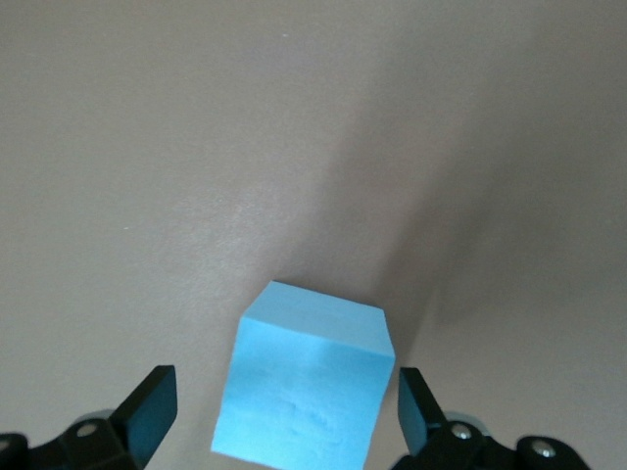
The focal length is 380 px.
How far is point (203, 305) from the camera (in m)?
0.20
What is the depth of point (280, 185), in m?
0.19
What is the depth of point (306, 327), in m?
0.15
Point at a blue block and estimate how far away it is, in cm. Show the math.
Pixel: (312, 362)
Endpoints: (231, 363), (380, 402)
Size in the image = √((380 - 231)² + (402 - 363)²) = 154 px
Actual size ≈ 5.8 cm
Depth = focal length × actual size / size in the image = 380 × 5.8 / 154 = 14.3 cm
